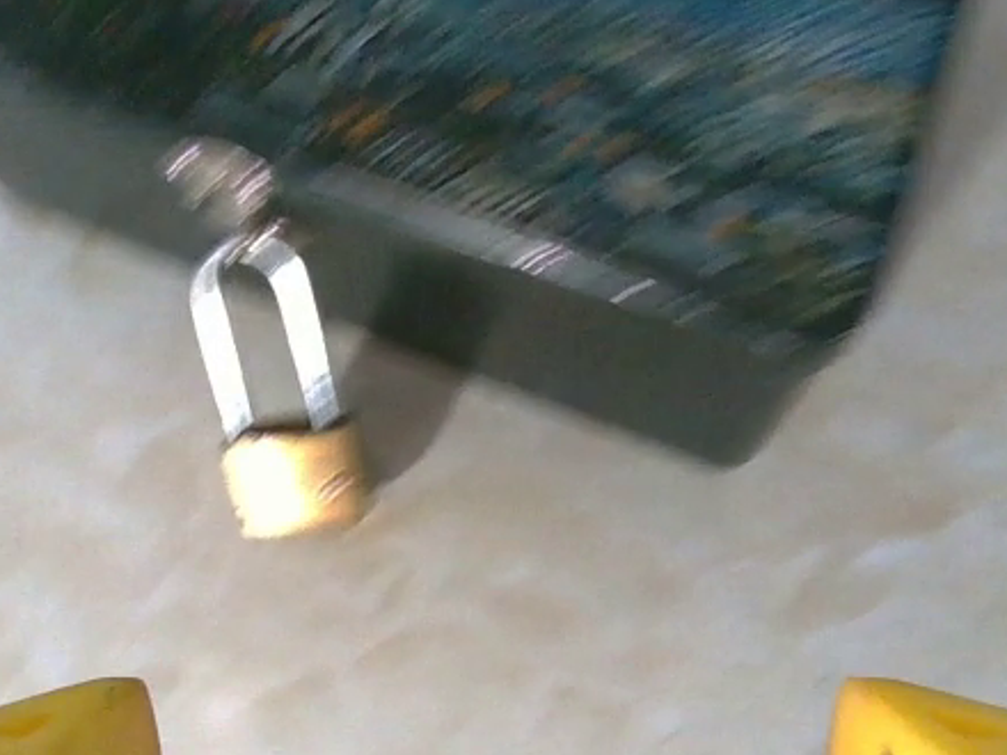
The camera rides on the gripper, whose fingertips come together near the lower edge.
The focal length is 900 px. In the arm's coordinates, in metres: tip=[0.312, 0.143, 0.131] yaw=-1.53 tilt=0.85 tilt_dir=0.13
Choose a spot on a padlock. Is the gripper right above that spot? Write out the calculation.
Padlock: pixel (296, 474)
Spot straight below the gripper: (546, 743)
Offset right in the image ~ -0.056 m
Offset up in the image ~ 0.059 m
Image right, in the arm's axes = (cos(yaw), sin(yaw)) = (cos(-1.53), sin(-1.53)) = (0.041, -0.999)
Image up, in the arm's axes = (-sin(yaw), cos(yaw)) = (0.999, 0.041)
Move = offset right * image right + offset up * image up = -0.056 * (0.041, -0.999) + 0.059 * (0.999, 0.041) = (0.057, 0.058) m
Target = tip + move = (0.312, 0.143) + (0.057, 0.058) = (0.369, 0.201) m
Length of the move = sqrt(0.057**2 + 0.058**2) = 0.081 m
Lined up (within 0.02 m)? 0.081 >= 0.02, so no
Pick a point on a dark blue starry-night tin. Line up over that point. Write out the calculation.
Dark blue starry-night tin: pixel (513, 78)
Spot straight below the gripper: (546, 743)
Offset right in the image ~ 0.002 m
Offset up in the image ~ 0.114 m
Image right, in the arm's axes = (cos(yaw), sin(yaw)) = (cos(-1.53), sin(-1.53)) = (0.041, -0.999)
Image up, in the arm's axes = (-sin(yaw), cos(yaw)) = (0.999, 0.041)
Move = offset right * image right + offset up * image up = 0.002 * (0.041, -0.999) + 0.114 * (0.999, 0.041) = (0.114, 0.003) m
Target = tip + move = (0.312, 0.143) + (0.114, 0.003) = (0.426, 0.146) m
Length of the move = sqrt(0.114**2 + 0.003**2) = 0.114 m
Already lined up (within 0.02 m)? 0.114 >= 0.02, so no
